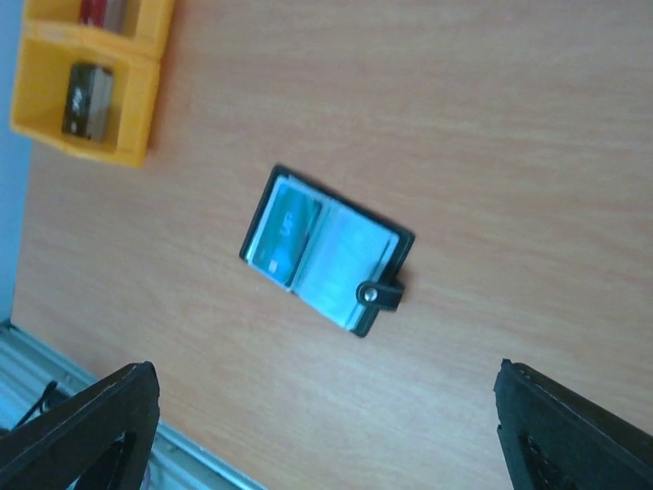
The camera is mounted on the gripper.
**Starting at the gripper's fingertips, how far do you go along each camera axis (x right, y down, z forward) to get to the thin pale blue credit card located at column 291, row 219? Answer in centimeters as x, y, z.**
-3.1, -5.5, 28.4

